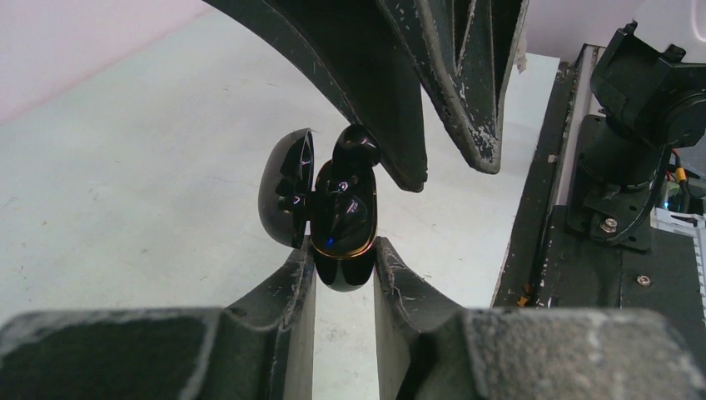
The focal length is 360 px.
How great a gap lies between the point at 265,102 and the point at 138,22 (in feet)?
1.162

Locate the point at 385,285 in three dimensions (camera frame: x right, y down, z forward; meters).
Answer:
(0.008, 0.022, 0.095)

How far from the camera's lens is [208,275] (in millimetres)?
335

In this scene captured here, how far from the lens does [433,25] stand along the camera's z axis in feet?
0.334

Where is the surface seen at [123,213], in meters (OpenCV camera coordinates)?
(-0.257, 0.014, 0.393)

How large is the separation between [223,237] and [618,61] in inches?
15.61

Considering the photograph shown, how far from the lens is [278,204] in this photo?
0.110m

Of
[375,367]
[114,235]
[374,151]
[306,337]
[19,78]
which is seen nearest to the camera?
[306,337]

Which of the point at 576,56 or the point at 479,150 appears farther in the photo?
the point at 576,56

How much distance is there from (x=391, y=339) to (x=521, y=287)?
0.286 meters

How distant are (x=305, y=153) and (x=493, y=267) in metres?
0.256

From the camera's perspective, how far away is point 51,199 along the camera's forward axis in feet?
1.361

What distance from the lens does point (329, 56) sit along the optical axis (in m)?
0.133

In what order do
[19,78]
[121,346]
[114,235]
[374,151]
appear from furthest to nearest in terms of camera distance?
[19,78] > [114,235] > [374,151] > [121,346]

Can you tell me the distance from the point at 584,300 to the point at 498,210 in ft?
0.368

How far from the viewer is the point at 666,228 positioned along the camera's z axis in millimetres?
335

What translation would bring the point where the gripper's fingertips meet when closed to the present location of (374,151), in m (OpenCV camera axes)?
(0.010, -0.037, -0.013)

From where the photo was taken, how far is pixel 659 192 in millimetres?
368

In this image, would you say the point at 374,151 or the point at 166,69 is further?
the point at 166,69

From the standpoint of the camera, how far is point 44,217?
15.60 inches

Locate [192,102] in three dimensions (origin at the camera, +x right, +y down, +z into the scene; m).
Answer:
(-0.246, -0.149, 0.538)

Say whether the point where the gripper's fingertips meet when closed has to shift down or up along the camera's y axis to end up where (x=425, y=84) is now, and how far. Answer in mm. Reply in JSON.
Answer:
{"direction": "up", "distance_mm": 54}

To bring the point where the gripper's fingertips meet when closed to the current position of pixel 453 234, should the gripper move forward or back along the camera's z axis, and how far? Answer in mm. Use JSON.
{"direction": "forward", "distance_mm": 202}

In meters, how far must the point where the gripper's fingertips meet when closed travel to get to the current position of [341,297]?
0.177

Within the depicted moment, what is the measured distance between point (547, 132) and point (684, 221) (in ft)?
0.556

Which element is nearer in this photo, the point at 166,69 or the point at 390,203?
the point at 390,203

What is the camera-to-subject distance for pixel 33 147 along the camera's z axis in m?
0.484
